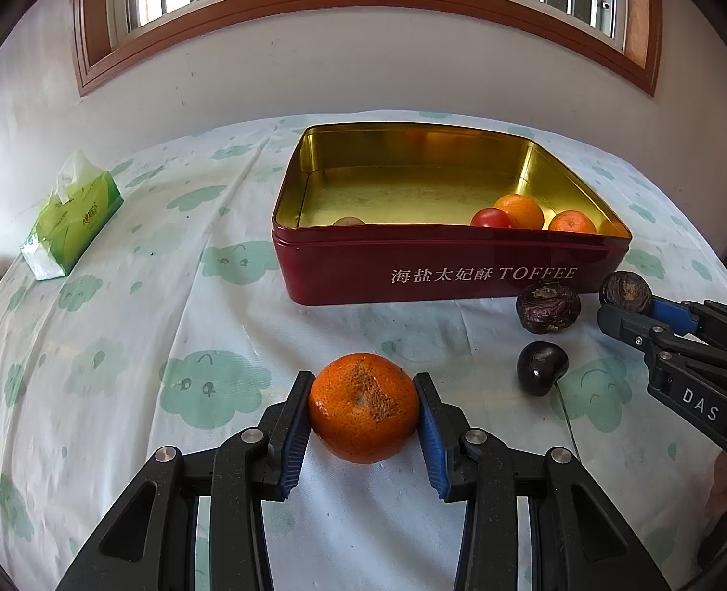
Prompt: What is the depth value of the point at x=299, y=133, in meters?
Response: Relative to the camera, the point at x=299, y=133 sits at a depth of 0.374 m.

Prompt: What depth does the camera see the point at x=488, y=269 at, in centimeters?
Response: The point at x=488, y=269 has a depth from the camera of 15.0 cm.

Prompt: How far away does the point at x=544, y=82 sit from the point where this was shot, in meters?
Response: The estimated depth of the point at x=544, y=82 from the camera is 0.447 m.

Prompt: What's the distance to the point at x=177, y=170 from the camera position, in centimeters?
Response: Measured from the camera, the point at x=177, y=170 is 32.3 cm away.

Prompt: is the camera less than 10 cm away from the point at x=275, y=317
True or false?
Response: false

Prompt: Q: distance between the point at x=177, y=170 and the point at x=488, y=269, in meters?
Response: The real-world distance between the point at x=177, y=170 and the point at x=488, y=269 is approximately 0.399 m.

